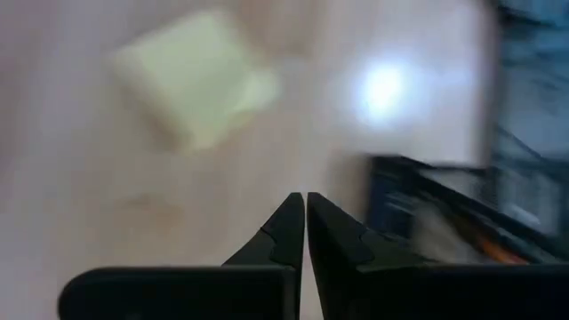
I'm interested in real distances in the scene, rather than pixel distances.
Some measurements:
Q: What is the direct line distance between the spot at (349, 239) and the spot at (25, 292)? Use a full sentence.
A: The distance from the spot at (349, 239) to the spot at (25, 292) is 17.3 centimetres.
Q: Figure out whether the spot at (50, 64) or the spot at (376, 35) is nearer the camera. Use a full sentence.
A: Comparing how far the spot at (376, 35) and the spot at (50, 64) are from the camera, the nearer is the spot at (50, 64).
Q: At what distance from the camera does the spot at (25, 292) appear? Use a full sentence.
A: The range from the camera to the spot at (25, 292) is 14.6 centimetres.
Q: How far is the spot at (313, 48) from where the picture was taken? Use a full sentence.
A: The spot at (313, 48) appears at a camera distance of 26.8 centimetres.
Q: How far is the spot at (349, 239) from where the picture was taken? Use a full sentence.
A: The spot at (349, 239) sits 6.9 centimetres from the camera.
